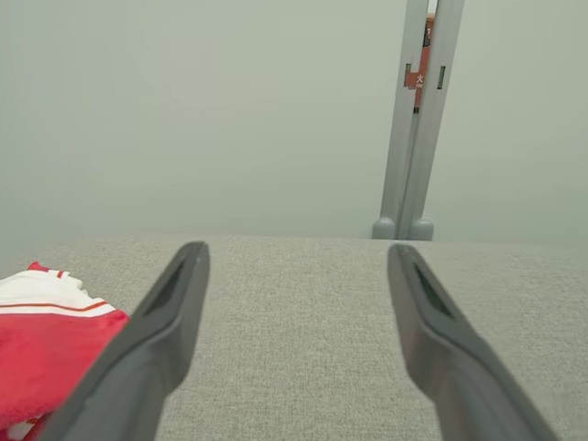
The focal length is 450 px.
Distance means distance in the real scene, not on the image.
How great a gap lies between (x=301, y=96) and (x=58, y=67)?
1.228ft

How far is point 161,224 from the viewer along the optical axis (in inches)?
31.07

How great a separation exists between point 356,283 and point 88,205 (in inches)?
22.86

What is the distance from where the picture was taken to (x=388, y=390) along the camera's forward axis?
26.3 cm

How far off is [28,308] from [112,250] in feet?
0.576

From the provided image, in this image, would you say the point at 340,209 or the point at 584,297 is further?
the point at 340,209

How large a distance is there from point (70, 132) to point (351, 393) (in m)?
0.651

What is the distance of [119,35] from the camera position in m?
0.656

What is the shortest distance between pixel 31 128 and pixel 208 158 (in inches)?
11.42

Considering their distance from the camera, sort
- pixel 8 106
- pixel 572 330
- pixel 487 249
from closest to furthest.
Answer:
pixel 572 330, pixel 487 249, pixel 8 106

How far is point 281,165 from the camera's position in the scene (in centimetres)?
74.8

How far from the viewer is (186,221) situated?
78.8 centimetres

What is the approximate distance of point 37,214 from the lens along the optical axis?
2.541 ft

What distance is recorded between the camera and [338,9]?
2.131 feet

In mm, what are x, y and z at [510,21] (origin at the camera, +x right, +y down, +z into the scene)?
(315, -290, 659)

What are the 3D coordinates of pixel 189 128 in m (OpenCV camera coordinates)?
(-0.167, -0.147, 0.718)

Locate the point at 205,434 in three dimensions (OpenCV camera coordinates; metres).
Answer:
(-0.047, 0.116, 0.234)

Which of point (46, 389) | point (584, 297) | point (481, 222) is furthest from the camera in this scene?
point (481, 222)

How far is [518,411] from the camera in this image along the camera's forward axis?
0.210 ft

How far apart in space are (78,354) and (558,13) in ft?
2.462

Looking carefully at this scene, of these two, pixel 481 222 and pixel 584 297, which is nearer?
pixel 584 297

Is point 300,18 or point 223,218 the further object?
point 223,218

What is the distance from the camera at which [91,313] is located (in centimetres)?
30.1
